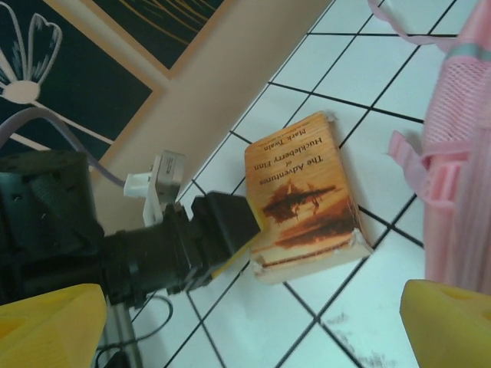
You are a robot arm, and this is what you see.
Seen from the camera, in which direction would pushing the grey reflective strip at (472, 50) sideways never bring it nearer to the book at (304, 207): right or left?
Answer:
right
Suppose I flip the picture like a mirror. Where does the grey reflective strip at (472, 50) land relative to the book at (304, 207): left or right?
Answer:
left
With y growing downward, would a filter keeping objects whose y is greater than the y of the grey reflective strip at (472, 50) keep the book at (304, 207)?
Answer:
yes
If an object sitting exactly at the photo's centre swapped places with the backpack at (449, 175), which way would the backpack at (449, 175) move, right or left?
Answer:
left
